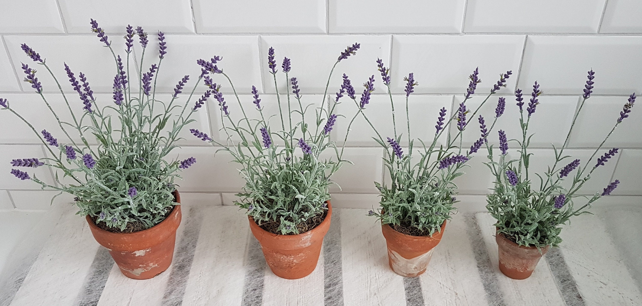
[request] Please report the distance between the lens and the potted lavender plant near x=282, y=169.
[reply] 0.865 m
[request] length the pot rim near x=144, y=231 please
[reply] 0.138 m
[request] Estimate the physical length of the potted lavender plant near x=282, y=169 from the picture.
[reply] 0.347 m
[request] How long would a straight line from the pot rim near x=144, y=231 to the potted lavender plant near x=282, y=169 be?
[reply] 0.225 m
